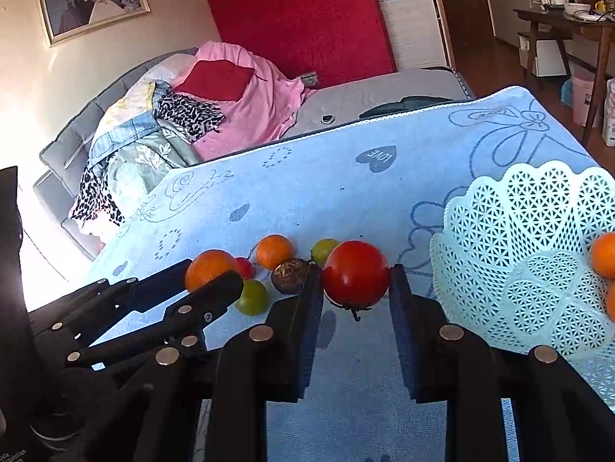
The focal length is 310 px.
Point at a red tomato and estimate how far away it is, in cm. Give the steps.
Pixel: (355, 272)
Opposite edges: (343, 307), (369, 244)
Size in pixels = √((369 − 343)² + (307 − 244)²) = 68 px
Real size ≈ 2.6 cm
Distance from the camera = focal length × real size / size in pixels = 310 × 2.6 / 68 = 11.9 cm
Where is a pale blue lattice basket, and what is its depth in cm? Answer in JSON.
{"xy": [513, 275], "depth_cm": 22.1}
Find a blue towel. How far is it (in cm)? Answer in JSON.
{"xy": [355, 454], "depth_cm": 15.3}
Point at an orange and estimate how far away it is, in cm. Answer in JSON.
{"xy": [611, 249], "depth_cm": 17.5}
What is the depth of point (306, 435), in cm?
17.1
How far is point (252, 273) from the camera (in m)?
0.318
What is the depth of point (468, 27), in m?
4.420
